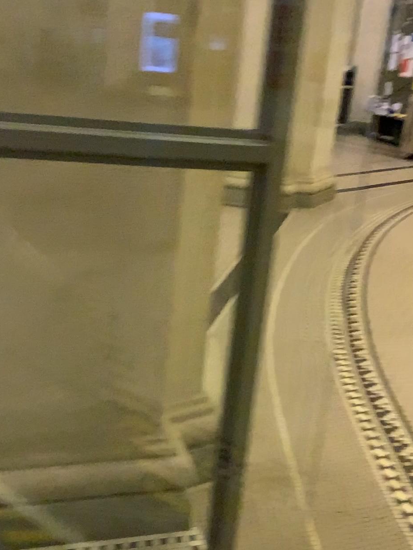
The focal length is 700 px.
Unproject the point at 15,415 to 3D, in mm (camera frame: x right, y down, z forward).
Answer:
(-512, 377, 1897)

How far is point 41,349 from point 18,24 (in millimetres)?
805

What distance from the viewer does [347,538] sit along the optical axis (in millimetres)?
2046

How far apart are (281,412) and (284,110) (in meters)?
1.62

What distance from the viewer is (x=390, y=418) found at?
9.05ft

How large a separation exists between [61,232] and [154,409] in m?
0.58

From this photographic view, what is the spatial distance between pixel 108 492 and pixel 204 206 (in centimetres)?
86

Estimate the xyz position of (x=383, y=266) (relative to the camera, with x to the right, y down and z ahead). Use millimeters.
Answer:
(1183, -57, 4673)

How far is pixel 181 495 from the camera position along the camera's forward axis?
205 centimetres

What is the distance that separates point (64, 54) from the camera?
1.64 meters

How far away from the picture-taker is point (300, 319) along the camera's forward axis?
368cm

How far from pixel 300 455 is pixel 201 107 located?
4.22 ft

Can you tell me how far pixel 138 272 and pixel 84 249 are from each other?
0.51 feet

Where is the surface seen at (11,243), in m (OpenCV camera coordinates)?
(-0.48, -0.08, 1.75)

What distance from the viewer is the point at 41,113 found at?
1633 mm

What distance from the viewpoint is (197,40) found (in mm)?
1741

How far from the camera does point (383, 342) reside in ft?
11.4

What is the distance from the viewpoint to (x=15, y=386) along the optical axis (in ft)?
6.15
